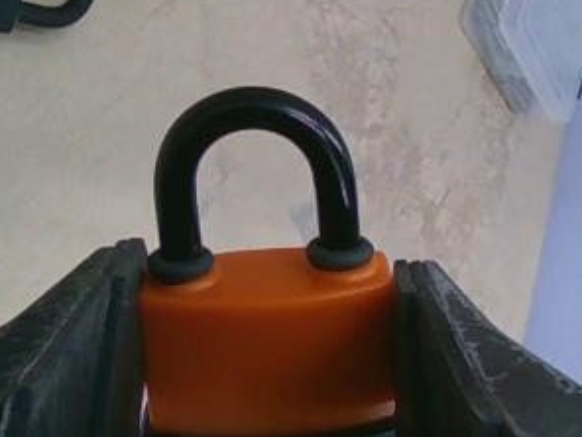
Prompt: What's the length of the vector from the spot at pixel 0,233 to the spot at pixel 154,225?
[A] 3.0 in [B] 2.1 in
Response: A

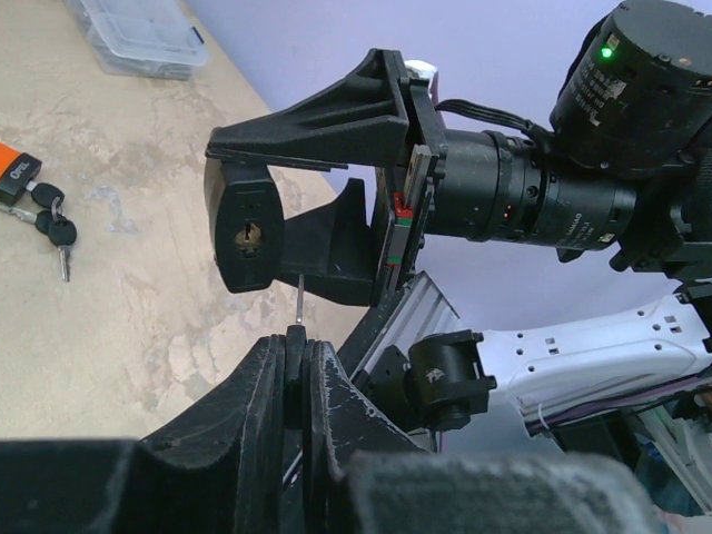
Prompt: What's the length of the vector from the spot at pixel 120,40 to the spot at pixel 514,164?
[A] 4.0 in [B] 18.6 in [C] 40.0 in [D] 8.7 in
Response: B

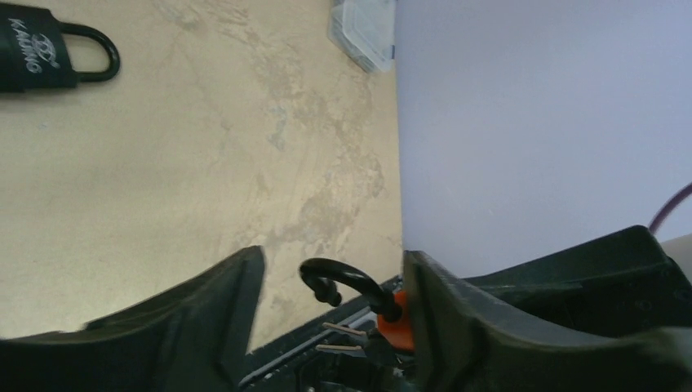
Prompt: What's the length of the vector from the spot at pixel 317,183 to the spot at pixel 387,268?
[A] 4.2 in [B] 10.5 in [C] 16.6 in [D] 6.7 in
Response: B

